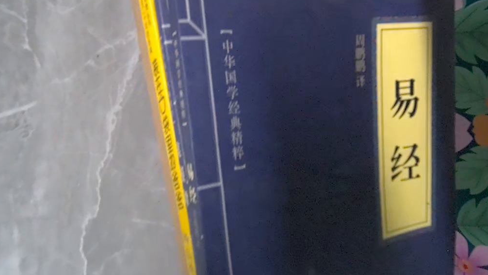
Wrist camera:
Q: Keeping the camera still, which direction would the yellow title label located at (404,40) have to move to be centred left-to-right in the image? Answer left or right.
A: left
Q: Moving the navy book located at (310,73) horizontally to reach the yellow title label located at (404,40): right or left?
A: right
